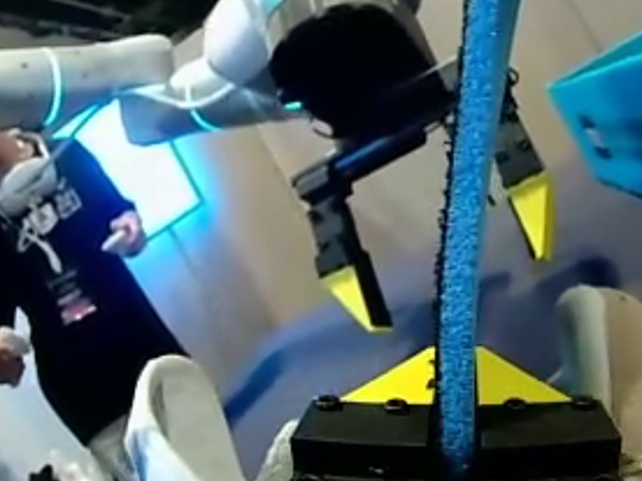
Judging by eye, the spot at (582, 103) is 0.44 meters from the camera.
Measured point to point, the spot at (203, 270) and the spot at (226, 212) are 0.29 meters apart.
The z-distance from the camera to the spot at (226, 212) is 2.15 meters.
The Euclidean distance from the spot at (582, 103) to the spot at (410, 233) measures 1.34 meters.
From the lens, the spot at (147, 180) is about 2.08 meters away.
The distance between the lens and the spot at (203, 270) is 2.19 meters.
Between the spot at (410, 233) and the spot at (396, 124), the one that lies farther from the camera is the spot at (410, 233).
Looking through the camera, the spot at (345, 187) is about 0.28 meters away.
